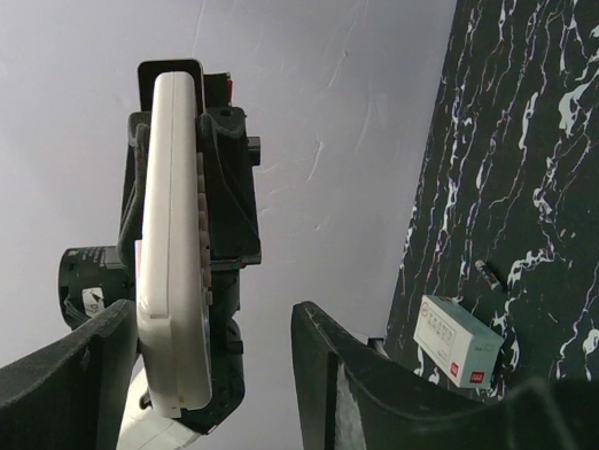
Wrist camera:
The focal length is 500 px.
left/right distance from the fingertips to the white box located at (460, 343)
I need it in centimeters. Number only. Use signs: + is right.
22.9
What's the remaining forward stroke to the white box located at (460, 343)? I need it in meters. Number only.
0.158
